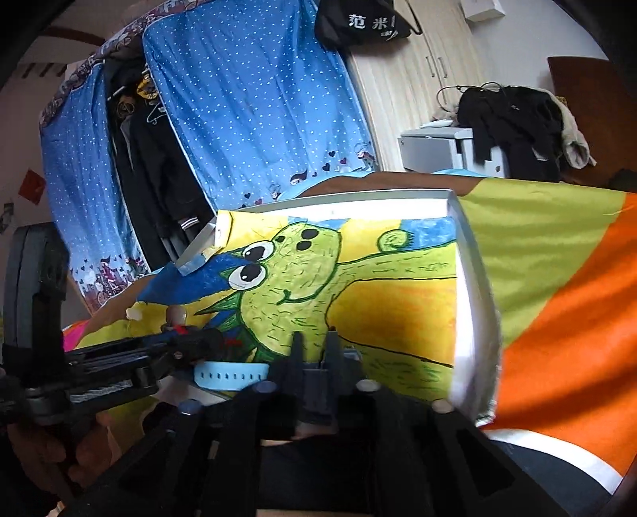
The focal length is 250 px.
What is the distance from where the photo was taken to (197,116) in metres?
0.69

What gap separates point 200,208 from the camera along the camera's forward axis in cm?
98.5

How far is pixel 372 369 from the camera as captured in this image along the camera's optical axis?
16.7cm

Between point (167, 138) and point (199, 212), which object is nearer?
point (167, 138)

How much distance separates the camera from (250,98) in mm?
684

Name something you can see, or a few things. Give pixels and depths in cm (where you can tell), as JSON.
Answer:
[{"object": "shallow white box", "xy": [473, 303], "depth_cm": 16.7}, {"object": "blue watch", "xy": [231, 373]}, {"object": "red cord bracelet", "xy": [233, 341]}, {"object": "white cabinet", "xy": [434, 146], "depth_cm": 56.4}, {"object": "blue dotted curtain", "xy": [258, 119], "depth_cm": 72.6}, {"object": "small grey-lilac stand", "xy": [175, 316], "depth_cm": 20.2}]

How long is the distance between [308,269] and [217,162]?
2.449ft

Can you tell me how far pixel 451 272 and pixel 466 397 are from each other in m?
0.12

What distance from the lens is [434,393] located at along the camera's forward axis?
5.42 inches

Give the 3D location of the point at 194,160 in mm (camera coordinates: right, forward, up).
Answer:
(-443, 751, 429)

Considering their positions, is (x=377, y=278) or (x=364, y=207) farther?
(x=364, y=207)

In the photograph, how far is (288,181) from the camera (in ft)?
2.75

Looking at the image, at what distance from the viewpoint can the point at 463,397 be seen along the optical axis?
0.13 metres

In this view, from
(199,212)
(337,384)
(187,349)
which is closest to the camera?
(337,384)

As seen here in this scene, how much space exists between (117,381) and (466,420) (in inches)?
5.54

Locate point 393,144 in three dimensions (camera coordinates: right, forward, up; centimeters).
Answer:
(31.0, 83.0, 52.6)

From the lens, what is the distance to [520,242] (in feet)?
0.62

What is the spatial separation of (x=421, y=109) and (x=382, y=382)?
1.02 meters
